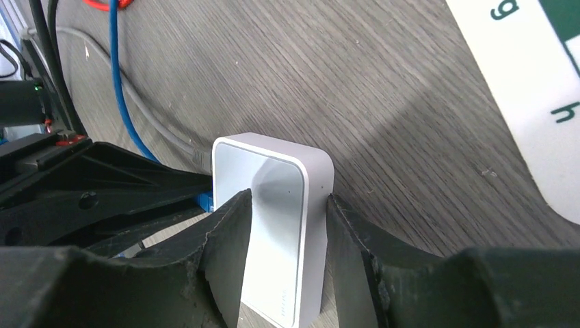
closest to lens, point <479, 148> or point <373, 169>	Point <479, 148>.
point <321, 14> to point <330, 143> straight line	59 mm.
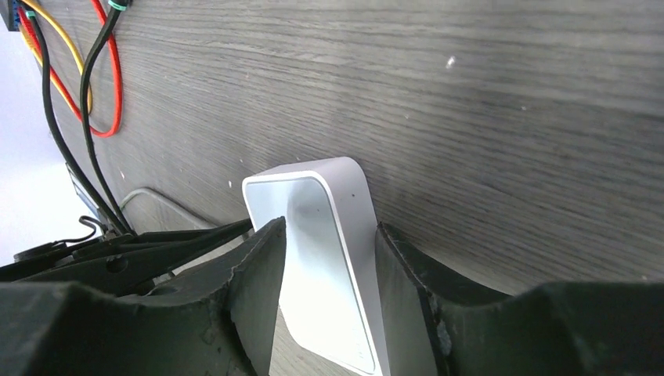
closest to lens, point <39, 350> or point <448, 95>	Point <39, 350>.
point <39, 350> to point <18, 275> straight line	172 mm.
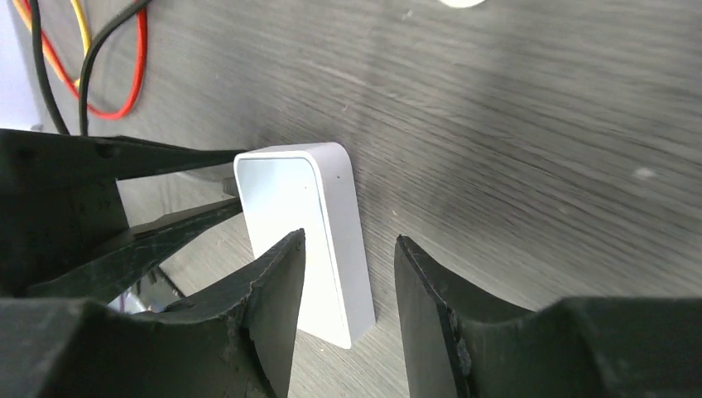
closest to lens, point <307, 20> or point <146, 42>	Point <307, 20>.
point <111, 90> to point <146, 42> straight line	110 mm.
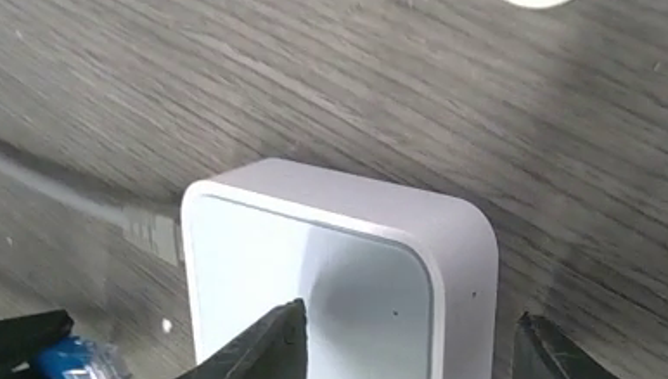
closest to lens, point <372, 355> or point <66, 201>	Point <372, 355>.
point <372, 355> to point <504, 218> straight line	38 mm.
